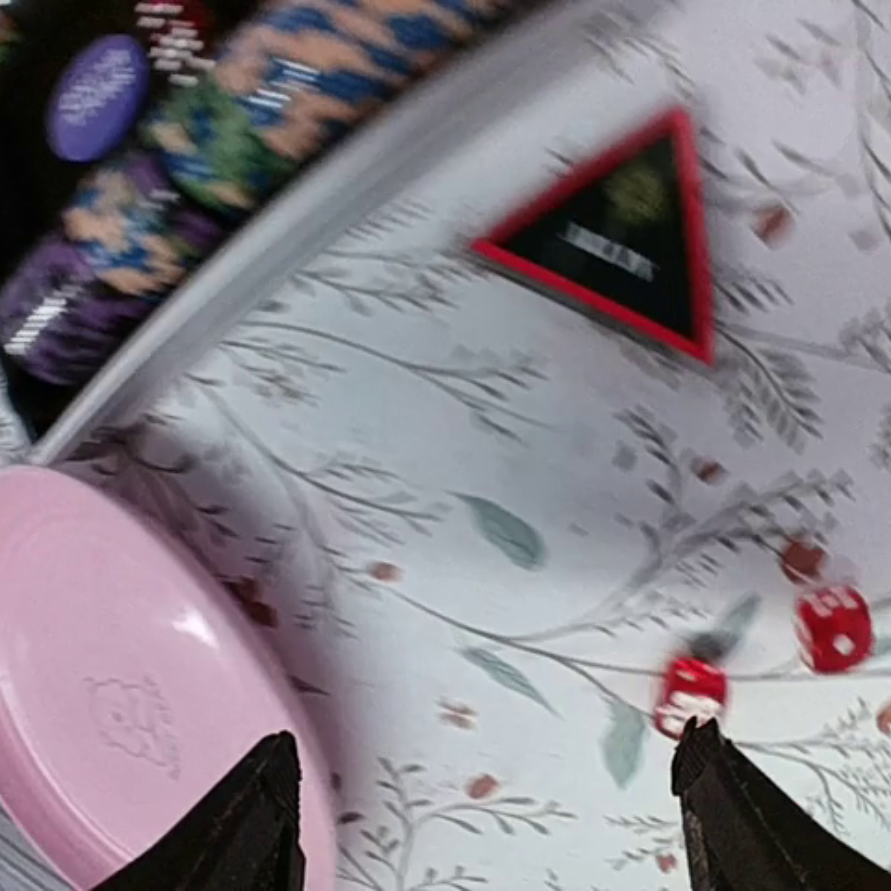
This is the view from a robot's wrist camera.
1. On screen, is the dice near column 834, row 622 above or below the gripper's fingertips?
Above
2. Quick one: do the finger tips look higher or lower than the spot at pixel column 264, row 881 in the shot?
Higher
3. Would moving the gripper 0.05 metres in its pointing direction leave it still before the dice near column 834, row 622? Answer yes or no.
No
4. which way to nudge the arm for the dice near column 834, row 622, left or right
Right
